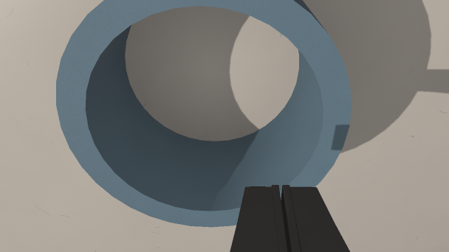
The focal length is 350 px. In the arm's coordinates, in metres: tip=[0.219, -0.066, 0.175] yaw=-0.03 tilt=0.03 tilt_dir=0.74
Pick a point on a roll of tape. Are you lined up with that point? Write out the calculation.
Roll of tape: pixel (183, 163)
Where the gripper would land: (259, 77)
Error right in the picture ≈ -0.035 m
Error up in the picture ≈ -0.032 m
Picture right, in the arm's axes = (cos(yaw), sin(yaw)) = (cos(-0.03), sin(-0.03)) = (1.000, -0.030)
Picture up, in the arm's axes = (-sin(yaw), cos(yaw)) = (0.030, 1.000)
Move = error right × picture right + error up × picture up = -0.035 × (1.000, -0.030) + (-0.032) × (0.030, 1.000) = (-0.036, -0.031) m
Target = tip + move = (0.219, -0.066) + (-0.036, -0.031) = (0.183, -0.097) m
Distance to move = √((-0.036)² + (-0.031)²) = 0.048 m
Lined up (within 0.02 m)? 0.048 ≥ 0.02, so no
